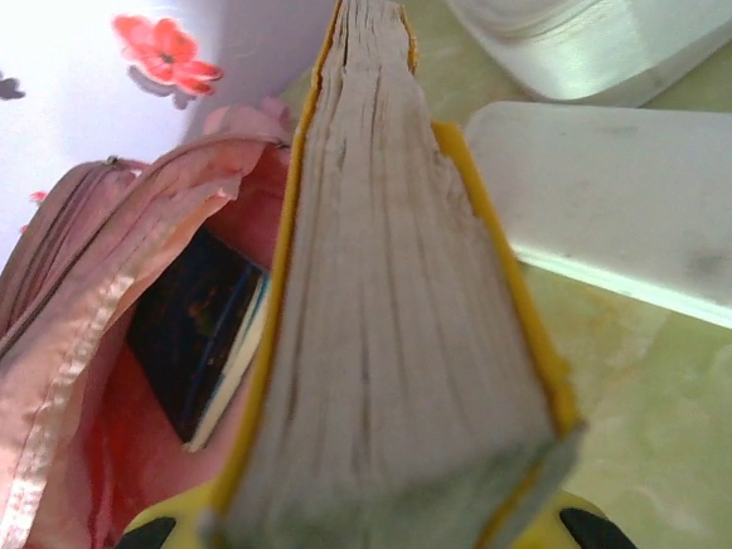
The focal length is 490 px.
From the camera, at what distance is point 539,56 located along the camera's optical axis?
248 millimetres

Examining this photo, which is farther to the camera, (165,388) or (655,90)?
(165,388)

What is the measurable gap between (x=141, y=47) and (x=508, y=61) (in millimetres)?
405

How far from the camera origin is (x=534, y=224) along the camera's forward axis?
0.852 feet

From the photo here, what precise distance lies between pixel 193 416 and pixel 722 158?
13.09 inches

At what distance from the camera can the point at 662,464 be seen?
217 millimetres

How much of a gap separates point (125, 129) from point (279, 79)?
19.5 cm

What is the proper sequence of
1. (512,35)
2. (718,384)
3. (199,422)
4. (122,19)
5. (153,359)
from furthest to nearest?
(122,19), (153,359), (199,422), (512,35), (718,384)

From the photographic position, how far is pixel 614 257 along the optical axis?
22.8 centimetres

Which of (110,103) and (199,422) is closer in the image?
(199,422)

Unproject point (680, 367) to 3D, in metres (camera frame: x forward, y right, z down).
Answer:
(0.224, 0.143, 0.042)

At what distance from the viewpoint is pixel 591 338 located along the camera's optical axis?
25.3 centimetres

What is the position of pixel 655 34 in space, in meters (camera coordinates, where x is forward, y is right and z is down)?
(0.239, 0.142, -0.118)

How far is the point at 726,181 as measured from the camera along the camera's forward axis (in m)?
0.21

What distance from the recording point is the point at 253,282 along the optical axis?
0.33 m

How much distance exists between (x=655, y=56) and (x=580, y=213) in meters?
0.09

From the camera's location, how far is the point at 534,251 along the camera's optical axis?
25.6cm
